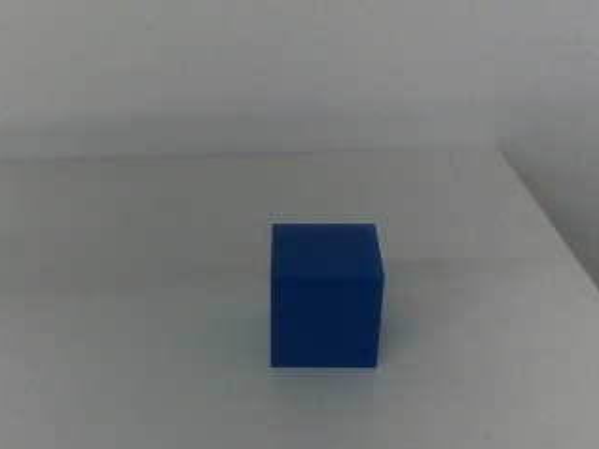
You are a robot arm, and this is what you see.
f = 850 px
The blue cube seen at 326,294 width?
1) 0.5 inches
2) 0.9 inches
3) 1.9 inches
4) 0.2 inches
3) 1.9 inches
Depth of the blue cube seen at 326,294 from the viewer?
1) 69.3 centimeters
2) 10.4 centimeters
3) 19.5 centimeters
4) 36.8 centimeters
4) 36.8 centimeters
